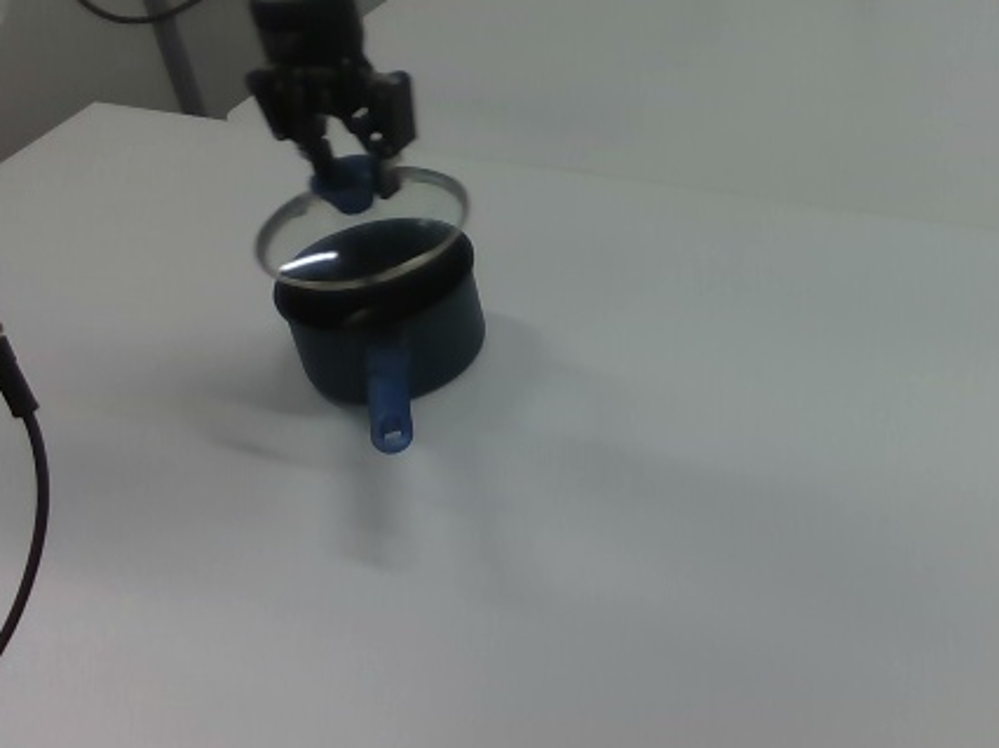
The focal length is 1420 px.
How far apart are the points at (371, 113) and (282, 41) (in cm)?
9.0
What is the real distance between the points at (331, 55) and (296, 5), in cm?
4.2
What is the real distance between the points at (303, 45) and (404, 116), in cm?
9.0
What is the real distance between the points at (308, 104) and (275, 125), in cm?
5.0
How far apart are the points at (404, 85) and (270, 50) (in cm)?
9.8
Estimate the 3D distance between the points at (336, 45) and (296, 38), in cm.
2.9
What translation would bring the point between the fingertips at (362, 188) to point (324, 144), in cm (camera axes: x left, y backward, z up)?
2.9, 0.3, 3.5
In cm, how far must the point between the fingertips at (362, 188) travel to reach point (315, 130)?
5.8
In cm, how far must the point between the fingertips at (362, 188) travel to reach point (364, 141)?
6.1
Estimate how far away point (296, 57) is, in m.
1.02
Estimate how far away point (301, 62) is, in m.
1.02
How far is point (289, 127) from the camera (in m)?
1.11
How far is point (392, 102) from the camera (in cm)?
104.0
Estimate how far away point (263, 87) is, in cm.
109.2
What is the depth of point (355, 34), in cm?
103.8
